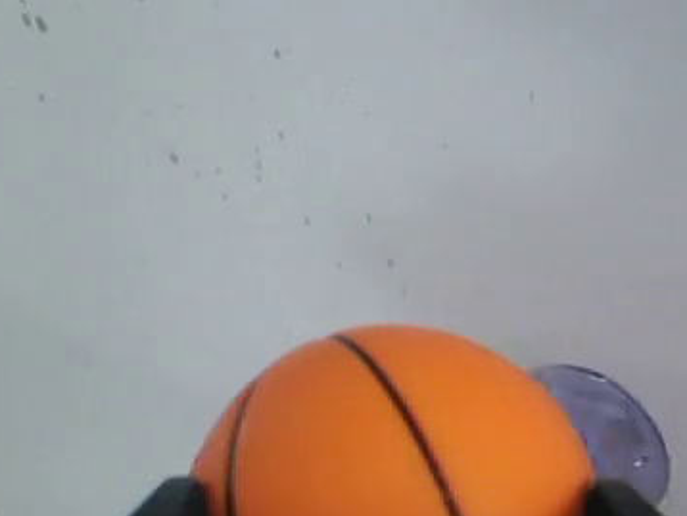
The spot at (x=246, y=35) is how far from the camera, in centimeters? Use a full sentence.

The camera is separated from the spot at (x=246, y=35) by 23.8 cm.

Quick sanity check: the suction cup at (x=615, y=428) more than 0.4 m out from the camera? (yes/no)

no

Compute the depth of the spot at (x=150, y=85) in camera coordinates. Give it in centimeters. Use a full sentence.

The spot at (x=150, y=85) appears at a camera distance of 27.7 cm.

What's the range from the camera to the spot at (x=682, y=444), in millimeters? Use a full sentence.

Looking through the camera, the spot at (x=682, y=444) is about 190 mm away.

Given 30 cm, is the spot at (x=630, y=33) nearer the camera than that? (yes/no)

yes

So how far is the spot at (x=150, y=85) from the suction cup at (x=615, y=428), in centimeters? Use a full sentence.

Taking depth into account, the spot at (x=150, y=85) and the suction cup at (x=615, y=428) are 16.3 cm apart.

